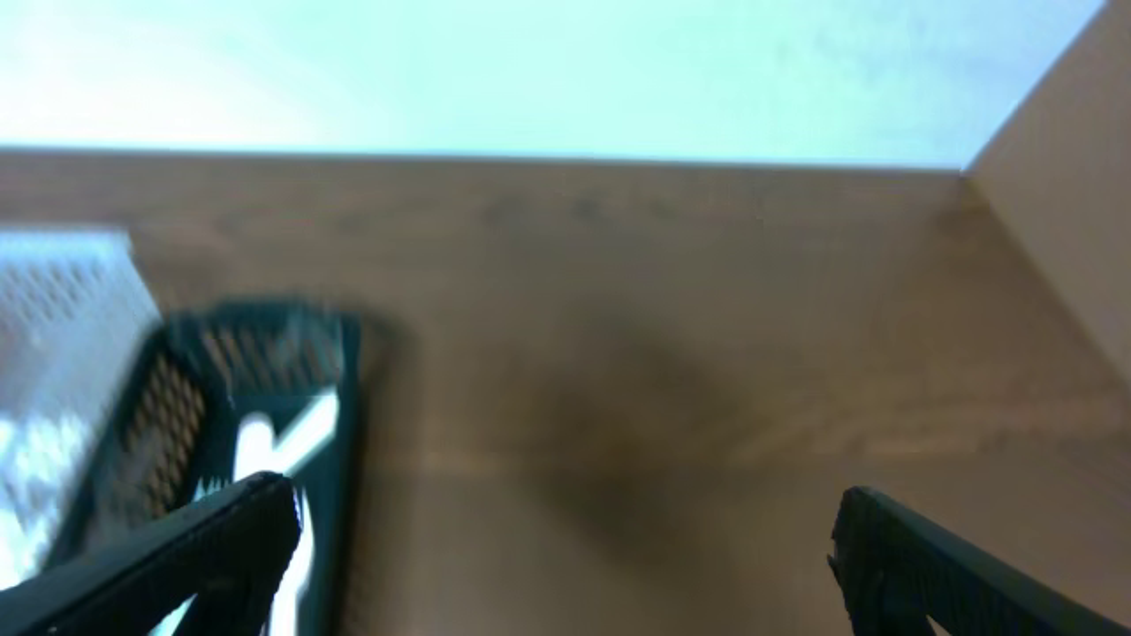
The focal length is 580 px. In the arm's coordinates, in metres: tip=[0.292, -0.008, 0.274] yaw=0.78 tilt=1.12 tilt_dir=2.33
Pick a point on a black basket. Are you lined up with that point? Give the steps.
Black basket: at (244, 359)
Spot straight below the gripper: below the picture
Error right in the picture ≈ -0.205 m
Error up in the picture ≈ 0.190 m
Picture right, in the arm's axes = (cos(yaw), sin(yaw)) = (cos(0.78), sin(0.78)) = (0.711, 0.703)
Picture up, in the arm's axes = (-sin(yaw), cos(yaw)) = (-0.703, 0.711)
Move = error right × picture right + error up × picture up = -0.205 × (0.711, 0.703) + 0.190 × (-0.703, 0.711) = (-0.279, -0.009) m
Target = tip + move = (0.292, -0.008) + (-0.279, -0.009) = (0.013, -0.017) m
Length of the move = √((-0.279)² + (-0.009)²) = 0.279 m
Lined up (within 0.02 m)? 0.279 ≥ 0.02, so no
